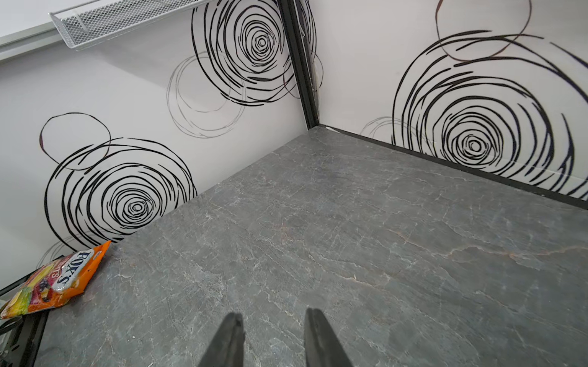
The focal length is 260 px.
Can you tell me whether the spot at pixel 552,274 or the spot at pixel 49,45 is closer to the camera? the spot at pixel 552,274
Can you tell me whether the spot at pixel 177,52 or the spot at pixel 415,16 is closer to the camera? the spot at pixel 415,16
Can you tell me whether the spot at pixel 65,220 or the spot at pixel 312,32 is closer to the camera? the spot at pixel 65,220
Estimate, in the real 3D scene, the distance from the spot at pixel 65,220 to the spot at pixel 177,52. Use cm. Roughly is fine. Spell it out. forty-four centimetres
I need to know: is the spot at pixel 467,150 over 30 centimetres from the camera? yes
